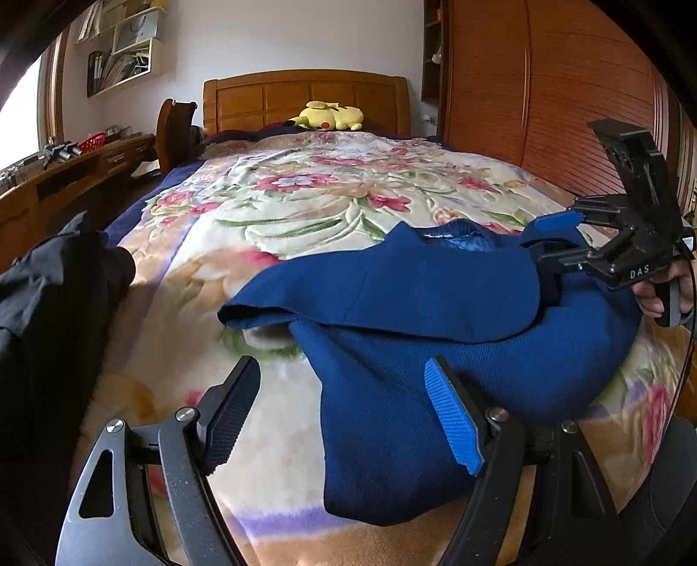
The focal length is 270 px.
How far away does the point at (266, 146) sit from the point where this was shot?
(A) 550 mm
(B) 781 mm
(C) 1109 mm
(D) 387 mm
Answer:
C
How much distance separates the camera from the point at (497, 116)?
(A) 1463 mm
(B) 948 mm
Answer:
B
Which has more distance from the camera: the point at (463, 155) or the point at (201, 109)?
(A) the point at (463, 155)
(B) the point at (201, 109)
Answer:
B
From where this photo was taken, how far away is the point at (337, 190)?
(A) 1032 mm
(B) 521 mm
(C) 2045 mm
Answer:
B
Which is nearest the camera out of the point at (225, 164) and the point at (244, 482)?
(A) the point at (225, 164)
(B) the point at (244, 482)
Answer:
B
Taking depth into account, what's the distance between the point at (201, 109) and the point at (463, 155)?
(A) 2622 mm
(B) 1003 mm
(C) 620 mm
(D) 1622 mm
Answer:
D
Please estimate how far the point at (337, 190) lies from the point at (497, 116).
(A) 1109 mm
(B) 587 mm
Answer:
A
